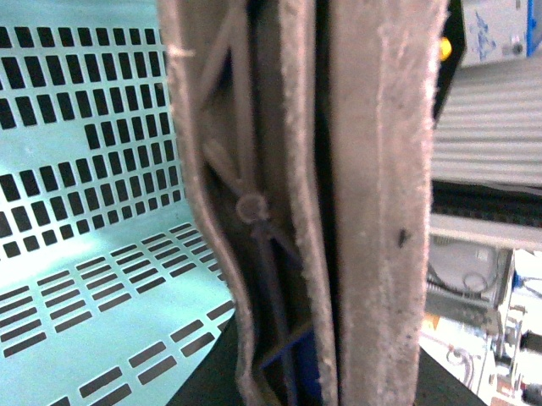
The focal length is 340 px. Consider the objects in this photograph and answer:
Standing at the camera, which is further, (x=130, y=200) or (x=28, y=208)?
(x=130, y=200)

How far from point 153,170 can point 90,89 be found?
4.3 cm

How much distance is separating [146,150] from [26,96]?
4.8 centimetres

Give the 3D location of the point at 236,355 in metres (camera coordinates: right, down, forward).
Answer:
(-0.007, 0.029, 0.065)

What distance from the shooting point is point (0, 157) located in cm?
12.0

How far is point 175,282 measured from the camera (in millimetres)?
135

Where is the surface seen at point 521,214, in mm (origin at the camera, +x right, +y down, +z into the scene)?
(559, 17, 747)

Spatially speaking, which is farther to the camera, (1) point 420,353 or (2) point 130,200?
(2) point 130,200

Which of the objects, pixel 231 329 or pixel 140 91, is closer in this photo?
pixel 231 329

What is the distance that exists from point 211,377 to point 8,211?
0.375 ft

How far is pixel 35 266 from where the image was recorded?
0.447 ft

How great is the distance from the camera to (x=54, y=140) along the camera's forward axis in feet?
0.423

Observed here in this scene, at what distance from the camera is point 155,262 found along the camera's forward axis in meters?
0.145

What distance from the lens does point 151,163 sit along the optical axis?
0.158 m

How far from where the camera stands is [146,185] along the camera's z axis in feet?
0.522

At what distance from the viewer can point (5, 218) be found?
0.414 ft
